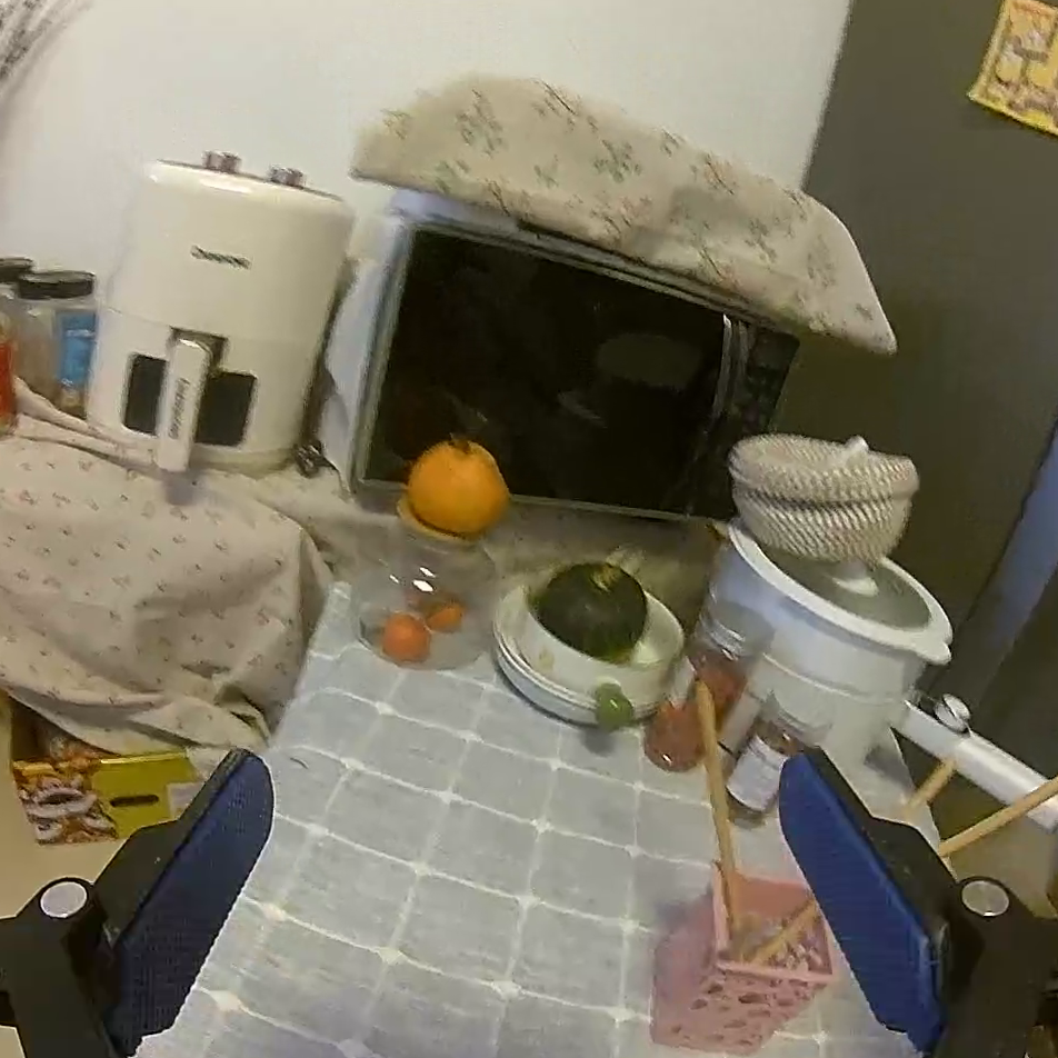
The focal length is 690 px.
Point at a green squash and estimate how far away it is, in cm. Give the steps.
Position in the image: (595, 607)
Edge pixels: (550, 580), (642, 635)
Size in pixels = √((642 - 550)² + (635 - 580)²) = 107 px
Actual size ≈ 9.5 cm
Depth = focal length · actual size / size in pixels = 690 · 9.5 / 107 = 61.3 cm
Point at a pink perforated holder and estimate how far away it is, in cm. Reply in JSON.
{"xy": [711, 1004], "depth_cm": 31.6}
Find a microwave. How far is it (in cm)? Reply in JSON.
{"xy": [607, 381], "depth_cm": 65.0}
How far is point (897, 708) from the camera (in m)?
0.56
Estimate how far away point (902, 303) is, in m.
0.76
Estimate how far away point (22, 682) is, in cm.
55.4
